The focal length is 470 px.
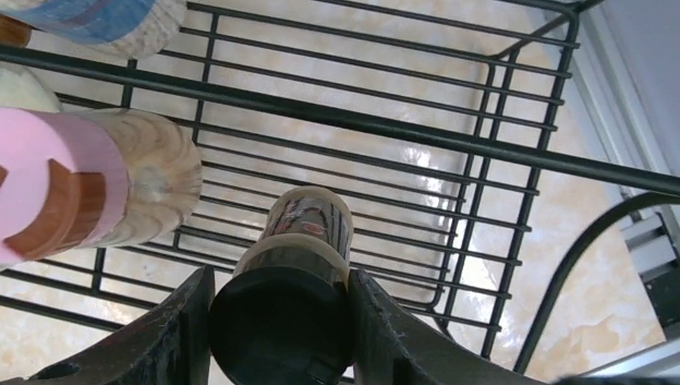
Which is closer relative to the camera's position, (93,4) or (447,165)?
(93,4)

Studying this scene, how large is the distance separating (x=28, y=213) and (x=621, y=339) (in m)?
0.425

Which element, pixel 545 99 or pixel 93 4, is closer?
pixel 93 4

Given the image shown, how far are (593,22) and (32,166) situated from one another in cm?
40.2

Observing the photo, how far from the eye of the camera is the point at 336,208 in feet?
0.637

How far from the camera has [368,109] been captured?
0.374 metres

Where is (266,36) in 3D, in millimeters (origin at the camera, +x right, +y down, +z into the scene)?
(-58, -121, 367)

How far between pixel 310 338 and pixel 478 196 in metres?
0.249

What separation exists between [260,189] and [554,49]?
0.249 meters

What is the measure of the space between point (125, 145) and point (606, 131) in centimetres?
36.3

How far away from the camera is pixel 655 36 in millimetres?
360

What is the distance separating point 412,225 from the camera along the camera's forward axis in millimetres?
379

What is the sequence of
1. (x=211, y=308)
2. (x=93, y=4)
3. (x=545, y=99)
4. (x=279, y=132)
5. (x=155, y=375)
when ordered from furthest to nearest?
(x=279, y=132) → (x=545, y=99) → (x=93, y=4) → (x=211, y=308) → (x=155, y=375)

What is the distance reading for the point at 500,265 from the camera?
0.384 m

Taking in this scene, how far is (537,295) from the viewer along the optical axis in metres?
0.388

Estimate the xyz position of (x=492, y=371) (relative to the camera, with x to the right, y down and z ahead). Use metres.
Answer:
(0.023, 0.028, 0.074)

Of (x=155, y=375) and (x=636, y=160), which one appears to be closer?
(x=155, y=375)

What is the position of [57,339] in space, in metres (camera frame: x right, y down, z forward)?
(-0.250, 0.130, 0.388)

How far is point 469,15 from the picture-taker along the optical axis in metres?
0.369

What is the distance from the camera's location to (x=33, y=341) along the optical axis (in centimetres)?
38.9

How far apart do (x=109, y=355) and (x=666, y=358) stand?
1.449 feet

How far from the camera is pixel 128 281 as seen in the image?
0.384m

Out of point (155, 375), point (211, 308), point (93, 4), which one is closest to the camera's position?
point (155, 375)
